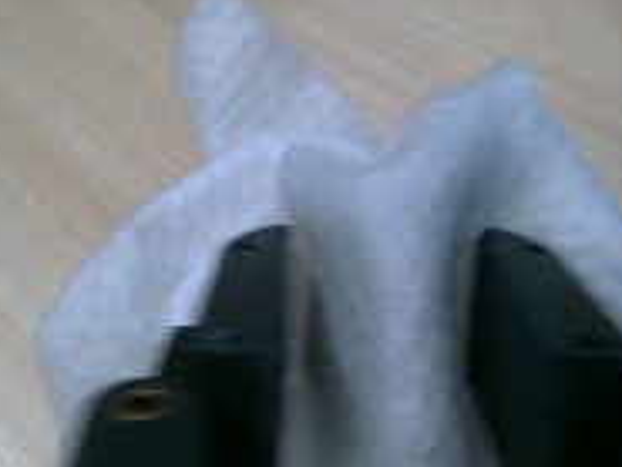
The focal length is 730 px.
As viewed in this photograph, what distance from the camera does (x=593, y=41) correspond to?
0.541ft

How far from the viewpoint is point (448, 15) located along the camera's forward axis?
0.174 meters

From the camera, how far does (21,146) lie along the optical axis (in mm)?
165

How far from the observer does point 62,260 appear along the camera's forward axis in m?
0.148

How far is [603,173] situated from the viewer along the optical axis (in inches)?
5.76

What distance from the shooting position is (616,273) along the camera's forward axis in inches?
3.80

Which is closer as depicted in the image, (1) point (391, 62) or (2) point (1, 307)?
(2) point (1, 307)

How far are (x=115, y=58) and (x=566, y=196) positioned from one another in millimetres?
119

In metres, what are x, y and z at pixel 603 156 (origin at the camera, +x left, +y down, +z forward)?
(-0.059, -0.016, 0.149)

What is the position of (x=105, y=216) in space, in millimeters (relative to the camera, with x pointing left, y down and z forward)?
(43, -4, 152)

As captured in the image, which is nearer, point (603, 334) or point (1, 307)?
point (603, 334)

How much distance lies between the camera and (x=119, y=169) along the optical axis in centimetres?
15.9

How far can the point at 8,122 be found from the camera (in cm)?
16.9

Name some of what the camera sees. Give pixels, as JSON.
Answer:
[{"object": "crumpled white wipe", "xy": [536, 146]}]

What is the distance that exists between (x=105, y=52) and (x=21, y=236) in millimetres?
53

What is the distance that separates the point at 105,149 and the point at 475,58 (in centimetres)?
8.6

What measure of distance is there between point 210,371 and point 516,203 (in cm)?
5.1
